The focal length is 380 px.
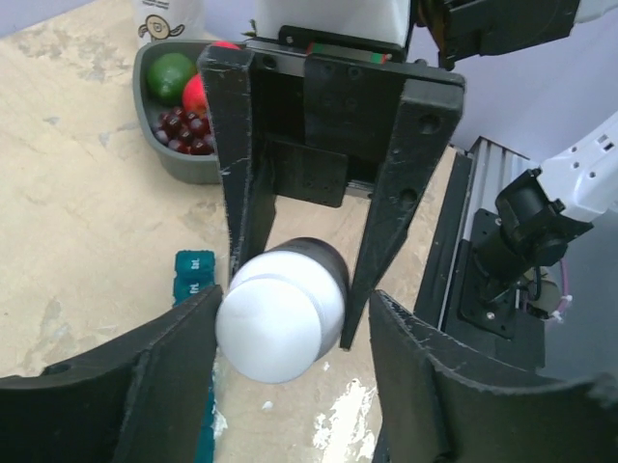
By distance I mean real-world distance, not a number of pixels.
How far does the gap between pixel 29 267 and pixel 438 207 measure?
515 mm

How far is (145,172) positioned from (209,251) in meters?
0.16

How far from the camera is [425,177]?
14.9 centimetres

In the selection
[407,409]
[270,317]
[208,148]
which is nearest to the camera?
[407,409]

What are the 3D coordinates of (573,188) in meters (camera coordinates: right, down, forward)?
(0.248, -0.044, 0.358)

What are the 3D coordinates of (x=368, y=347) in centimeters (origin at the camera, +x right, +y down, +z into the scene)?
(5.7, 12.2, 40.6)

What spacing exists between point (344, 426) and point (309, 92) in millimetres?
314

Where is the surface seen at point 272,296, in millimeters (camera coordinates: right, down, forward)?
(-15, 22, 132)

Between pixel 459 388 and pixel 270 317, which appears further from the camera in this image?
pixel 270 317

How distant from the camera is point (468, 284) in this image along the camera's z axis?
0.48 meters

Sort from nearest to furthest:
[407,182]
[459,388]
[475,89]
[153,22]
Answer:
[459,388], [407,182], [153,22], [475,89]

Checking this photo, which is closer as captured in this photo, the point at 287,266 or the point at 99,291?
the point at 287,266

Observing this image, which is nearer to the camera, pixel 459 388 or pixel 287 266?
pixel 459 388

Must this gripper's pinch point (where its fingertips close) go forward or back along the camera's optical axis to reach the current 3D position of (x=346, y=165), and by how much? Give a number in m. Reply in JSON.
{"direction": "forward", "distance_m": 0.038}

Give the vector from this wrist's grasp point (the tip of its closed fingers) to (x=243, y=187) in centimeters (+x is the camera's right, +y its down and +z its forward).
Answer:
(-2.3, -4.5, 1.9)

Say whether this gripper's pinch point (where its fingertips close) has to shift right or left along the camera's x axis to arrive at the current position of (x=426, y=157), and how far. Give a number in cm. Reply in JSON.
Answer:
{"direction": "right", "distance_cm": 5.1}

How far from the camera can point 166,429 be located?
9.1 centimetres

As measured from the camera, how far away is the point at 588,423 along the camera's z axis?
3.5cm

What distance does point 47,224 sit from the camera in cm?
40.2

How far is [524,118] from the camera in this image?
0.64 meters

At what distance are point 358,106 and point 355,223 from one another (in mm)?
357

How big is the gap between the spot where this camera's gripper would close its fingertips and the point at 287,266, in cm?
1.2

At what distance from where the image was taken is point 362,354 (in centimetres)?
40.0

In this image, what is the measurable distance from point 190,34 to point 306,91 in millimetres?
554

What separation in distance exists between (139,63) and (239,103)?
44.3 centimetres

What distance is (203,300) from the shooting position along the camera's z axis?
0.12 metres

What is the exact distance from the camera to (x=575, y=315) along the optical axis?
1.612ft
